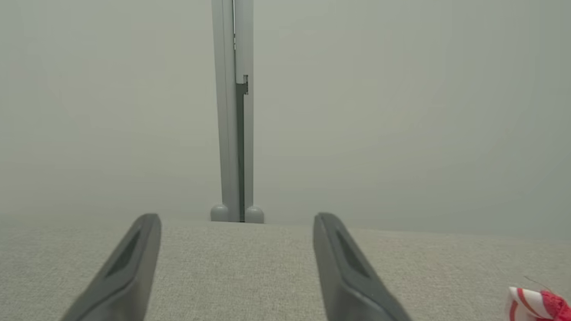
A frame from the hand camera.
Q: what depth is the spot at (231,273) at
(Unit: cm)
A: 33.2 cm
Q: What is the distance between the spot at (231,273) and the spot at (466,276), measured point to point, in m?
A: 0.211 m
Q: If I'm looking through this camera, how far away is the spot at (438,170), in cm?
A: 72.2 cm
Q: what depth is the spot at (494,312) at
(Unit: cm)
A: 30.7 cm
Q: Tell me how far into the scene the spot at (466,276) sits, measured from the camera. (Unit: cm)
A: 35.9 cm
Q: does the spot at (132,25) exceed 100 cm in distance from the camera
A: No
